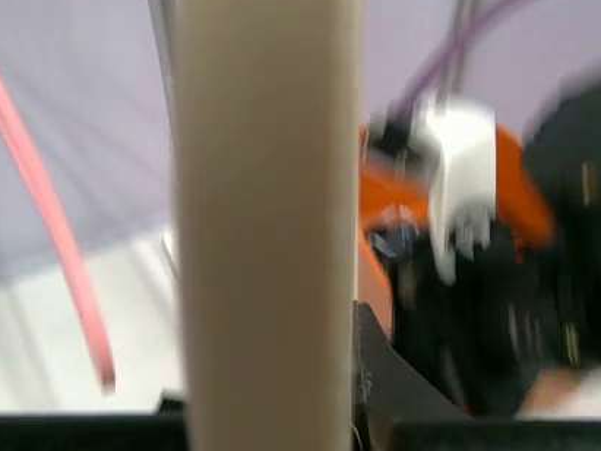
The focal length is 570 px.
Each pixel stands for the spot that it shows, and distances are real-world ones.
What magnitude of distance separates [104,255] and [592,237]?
0.72 m

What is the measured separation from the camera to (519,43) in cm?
85.2

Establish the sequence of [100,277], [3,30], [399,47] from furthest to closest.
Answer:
[399,47]
[100,277]
[3,30]

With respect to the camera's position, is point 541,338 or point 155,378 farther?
point 155,378

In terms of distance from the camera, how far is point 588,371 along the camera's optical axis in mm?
197

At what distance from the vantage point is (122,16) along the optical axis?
65.1 cm

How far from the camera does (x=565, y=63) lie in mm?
796

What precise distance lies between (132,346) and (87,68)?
32.0cm

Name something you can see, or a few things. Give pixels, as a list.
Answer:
- hanger [269,256]

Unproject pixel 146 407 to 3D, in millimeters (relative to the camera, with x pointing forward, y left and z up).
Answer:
(617, 163, -195)

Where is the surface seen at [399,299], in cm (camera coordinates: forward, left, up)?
(24.7, -4.4, -3.2)

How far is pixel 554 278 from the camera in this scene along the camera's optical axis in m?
0.21

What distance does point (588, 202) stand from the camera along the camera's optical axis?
148 mm

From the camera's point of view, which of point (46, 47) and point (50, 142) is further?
point (50, 142)

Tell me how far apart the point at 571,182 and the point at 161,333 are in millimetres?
607

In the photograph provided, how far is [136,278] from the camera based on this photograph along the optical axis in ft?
2.49

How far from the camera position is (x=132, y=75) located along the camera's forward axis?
69.6cm

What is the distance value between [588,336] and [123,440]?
0.644ft
